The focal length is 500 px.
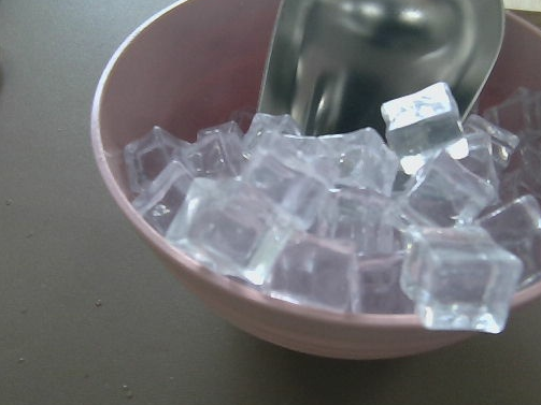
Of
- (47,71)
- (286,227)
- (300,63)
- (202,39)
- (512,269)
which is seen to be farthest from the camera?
(47,71)

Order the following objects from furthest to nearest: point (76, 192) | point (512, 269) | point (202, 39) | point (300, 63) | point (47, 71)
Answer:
point (47, 71) → point (76, 192) → point (202, 39) → point (300, 63) → point (512, 269)

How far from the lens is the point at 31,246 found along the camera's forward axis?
0.285m

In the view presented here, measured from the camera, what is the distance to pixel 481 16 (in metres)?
0.209

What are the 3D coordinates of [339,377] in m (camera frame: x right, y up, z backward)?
(0.032, -0.083, -0.232)

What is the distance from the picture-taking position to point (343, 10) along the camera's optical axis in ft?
0.717

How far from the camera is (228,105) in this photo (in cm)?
27.5

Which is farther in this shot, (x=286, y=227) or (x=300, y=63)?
(x=300, y=63)

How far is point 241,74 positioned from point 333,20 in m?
0.068

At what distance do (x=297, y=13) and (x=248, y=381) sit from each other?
0.171 meters

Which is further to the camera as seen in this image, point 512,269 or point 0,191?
point 0,191

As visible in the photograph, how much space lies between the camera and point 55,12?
1.343 feet

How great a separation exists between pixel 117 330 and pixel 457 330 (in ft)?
0.571

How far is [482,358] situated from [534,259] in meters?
0.094

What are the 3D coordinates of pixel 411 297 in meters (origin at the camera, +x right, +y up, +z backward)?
(0.043, -0.029, -0.150)

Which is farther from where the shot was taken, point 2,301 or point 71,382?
point 2,301

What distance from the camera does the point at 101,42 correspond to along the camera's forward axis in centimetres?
38.4

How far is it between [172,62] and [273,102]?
54 mm

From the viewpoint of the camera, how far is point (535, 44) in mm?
220

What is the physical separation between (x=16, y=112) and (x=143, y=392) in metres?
0.218

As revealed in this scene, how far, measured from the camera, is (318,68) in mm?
226

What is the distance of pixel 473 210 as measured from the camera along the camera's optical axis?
170 mm

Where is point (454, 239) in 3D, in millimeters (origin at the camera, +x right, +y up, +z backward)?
(56, -11, -149)
